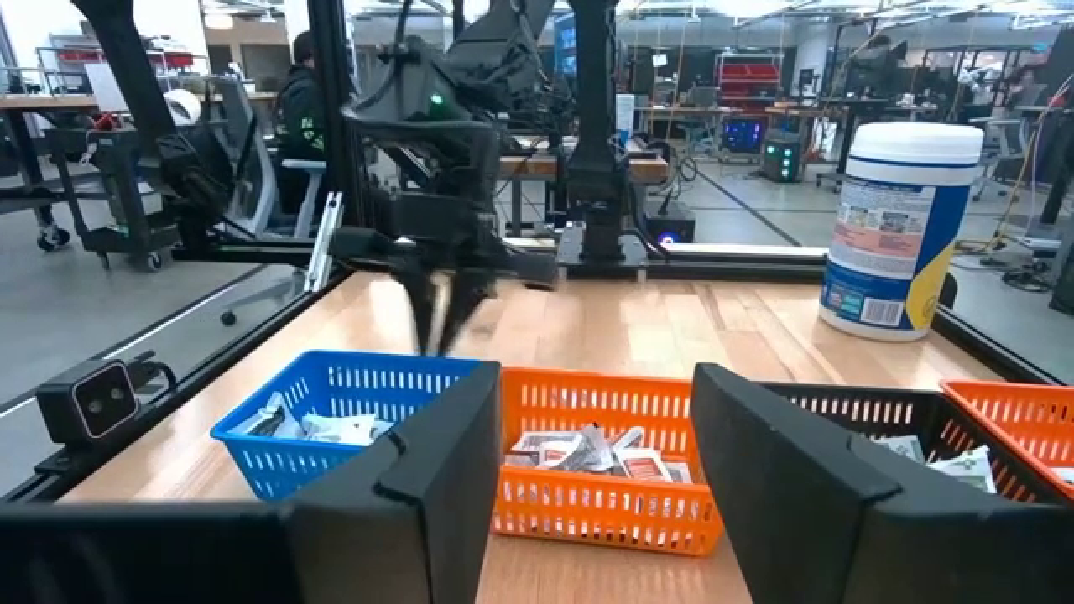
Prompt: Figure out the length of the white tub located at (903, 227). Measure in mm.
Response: ~211 mm

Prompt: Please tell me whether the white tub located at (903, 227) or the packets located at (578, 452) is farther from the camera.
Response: The white tub

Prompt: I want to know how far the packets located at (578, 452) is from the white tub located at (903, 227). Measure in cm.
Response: ~39.7 cm

